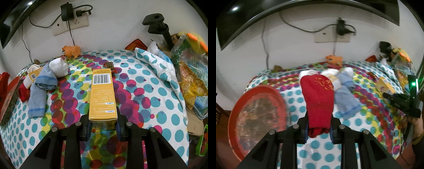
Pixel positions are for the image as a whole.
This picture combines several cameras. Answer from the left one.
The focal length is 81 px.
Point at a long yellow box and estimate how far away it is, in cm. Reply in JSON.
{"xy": [102, 93], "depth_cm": 9.8}
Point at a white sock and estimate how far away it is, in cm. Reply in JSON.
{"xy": [58, 67], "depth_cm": 18.6}
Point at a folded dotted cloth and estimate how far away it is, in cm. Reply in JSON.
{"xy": [159, 70], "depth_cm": 16.4}
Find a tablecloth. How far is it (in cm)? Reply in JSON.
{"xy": [143, 84], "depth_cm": 16.9}
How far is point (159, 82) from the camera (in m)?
0.17
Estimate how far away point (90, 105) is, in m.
0.09
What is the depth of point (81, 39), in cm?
28.0
